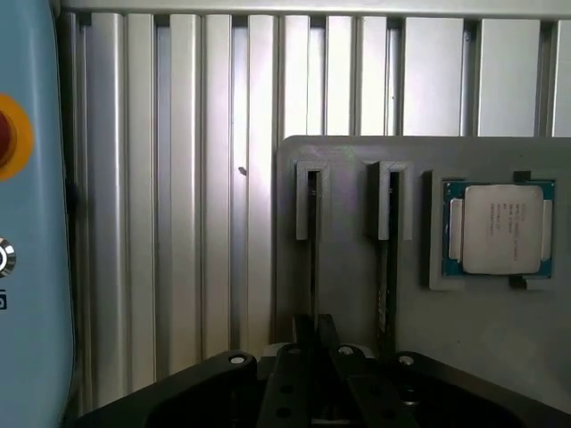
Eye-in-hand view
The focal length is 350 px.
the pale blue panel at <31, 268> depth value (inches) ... 5.7
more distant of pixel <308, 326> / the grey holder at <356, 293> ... grey holder at <356, 293>
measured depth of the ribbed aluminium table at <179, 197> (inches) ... 7.3
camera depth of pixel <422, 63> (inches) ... 7.1
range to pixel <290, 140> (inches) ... 7.0
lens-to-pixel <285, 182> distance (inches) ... 7.1
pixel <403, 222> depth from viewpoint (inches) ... 6.1
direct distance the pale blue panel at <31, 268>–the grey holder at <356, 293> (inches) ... 5.8
